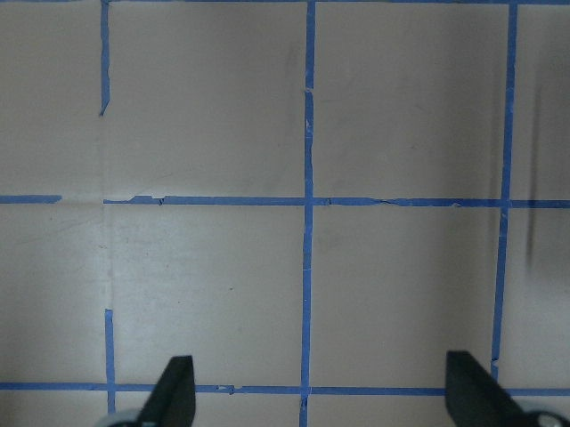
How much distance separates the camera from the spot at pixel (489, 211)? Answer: 50.2 cm
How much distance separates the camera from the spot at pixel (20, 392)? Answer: 52.7 cm
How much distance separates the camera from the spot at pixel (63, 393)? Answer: 52.6 cm
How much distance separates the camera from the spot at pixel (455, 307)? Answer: 51.3 cm
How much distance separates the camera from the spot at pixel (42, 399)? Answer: 52.7 cm
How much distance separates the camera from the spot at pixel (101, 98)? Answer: 49.3 cm
